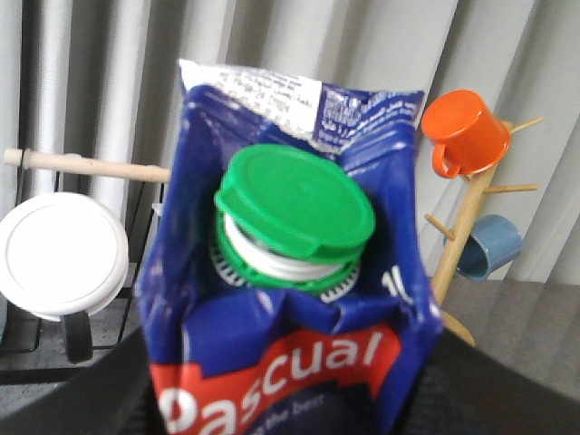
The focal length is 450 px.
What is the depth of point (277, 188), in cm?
7.7
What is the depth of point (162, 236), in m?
0.068
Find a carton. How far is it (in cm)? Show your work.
Position in the image: (290, 318)
Edges: (151, 247), (418, 247)
Span in the image = 418 − 151 = 267 px
Physical span ≈ 4.3 cm
Distance from the camera = focal length × physical span / span in the image = 450 × 4.3 / 267 = 7.2 cm
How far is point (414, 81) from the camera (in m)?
0.610
